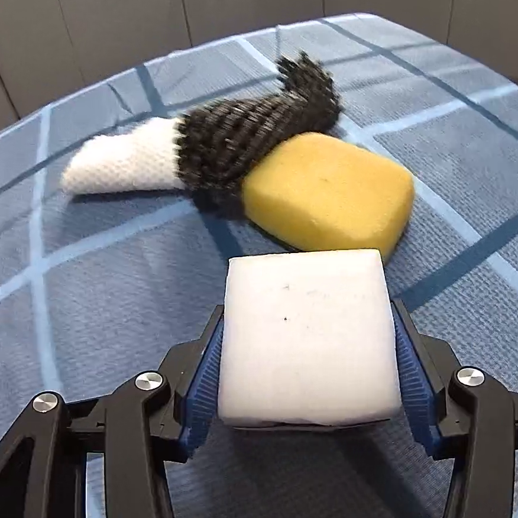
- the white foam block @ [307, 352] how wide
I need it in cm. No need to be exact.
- ~5 cm
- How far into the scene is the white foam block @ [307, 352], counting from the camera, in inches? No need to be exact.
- ~4 in
